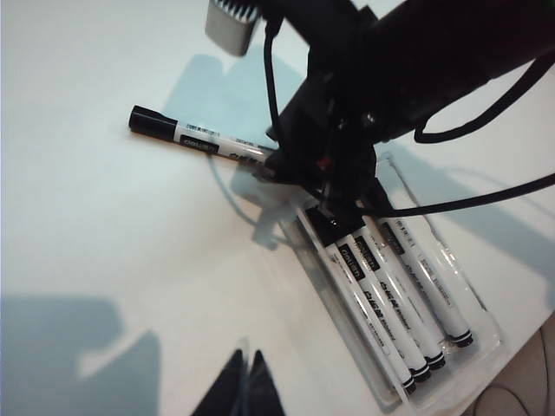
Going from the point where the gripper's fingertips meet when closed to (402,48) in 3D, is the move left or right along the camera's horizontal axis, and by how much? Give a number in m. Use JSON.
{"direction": "right", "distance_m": 0.061}

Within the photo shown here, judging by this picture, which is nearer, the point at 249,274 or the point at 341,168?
the point at 341,168

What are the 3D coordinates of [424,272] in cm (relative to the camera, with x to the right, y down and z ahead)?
(10.6, 4.8, 29.8)

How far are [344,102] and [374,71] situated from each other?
2.2 cm

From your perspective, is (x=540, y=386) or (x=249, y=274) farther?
(x=540, y=386)

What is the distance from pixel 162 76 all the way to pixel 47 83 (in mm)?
78

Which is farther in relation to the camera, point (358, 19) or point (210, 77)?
point (210, 77)

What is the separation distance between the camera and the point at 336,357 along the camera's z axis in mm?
271

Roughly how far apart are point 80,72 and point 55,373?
0.661ft

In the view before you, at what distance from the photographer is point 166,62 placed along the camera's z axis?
0.31 meters

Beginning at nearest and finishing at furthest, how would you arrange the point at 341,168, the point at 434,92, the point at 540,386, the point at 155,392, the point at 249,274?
1. the point at 434,92
2. the point at 341,168
3. the point at 155,392
4. the point at 249,274
5. the point at 540,386

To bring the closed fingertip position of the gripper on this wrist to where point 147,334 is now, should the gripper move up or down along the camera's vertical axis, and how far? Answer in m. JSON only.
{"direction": "down", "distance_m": 0.038}

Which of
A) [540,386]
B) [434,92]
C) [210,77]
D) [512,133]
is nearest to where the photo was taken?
[434,92]

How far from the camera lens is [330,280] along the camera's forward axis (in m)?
0.29

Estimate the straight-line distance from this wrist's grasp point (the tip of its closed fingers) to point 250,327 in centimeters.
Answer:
17.0

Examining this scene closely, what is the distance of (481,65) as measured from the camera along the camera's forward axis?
0.17 m

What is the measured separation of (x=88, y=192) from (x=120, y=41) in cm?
12.8

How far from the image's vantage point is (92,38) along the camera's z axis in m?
0.30

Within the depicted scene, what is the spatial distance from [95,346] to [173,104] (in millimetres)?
176

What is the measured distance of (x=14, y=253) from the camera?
232mm

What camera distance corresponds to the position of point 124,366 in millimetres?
229

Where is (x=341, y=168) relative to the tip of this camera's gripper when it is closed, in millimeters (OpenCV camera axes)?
(39, -59, 109)

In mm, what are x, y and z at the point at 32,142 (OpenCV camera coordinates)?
(-164, -43, 257)

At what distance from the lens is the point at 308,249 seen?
0.961ft

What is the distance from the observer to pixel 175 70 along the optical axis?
31.0 centimetres

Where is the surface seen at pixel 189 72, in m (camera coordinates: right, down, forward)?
(-0.076, -0.109, 0.314)

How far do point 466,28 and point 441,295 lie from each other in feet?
0.65
